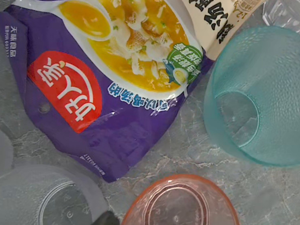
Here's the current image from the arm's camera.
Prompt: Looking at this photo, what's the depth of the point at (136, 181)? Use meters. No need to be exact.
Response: 0.26 meters or so.

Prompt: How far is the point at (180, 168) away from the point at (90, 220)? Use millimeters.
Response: 80 millimeters

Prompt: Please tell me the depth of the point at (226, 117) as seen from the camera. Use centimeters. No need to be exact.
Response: Maybe 26 centimeters.

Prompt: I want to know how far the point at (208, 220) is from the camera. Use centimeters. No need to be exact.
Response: Approximately 24 centimeters.

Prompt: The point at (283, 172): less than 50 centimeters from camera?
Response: yes

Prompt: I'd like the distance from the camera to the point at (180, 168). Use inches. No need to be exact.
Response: About 10 inches from the camera.

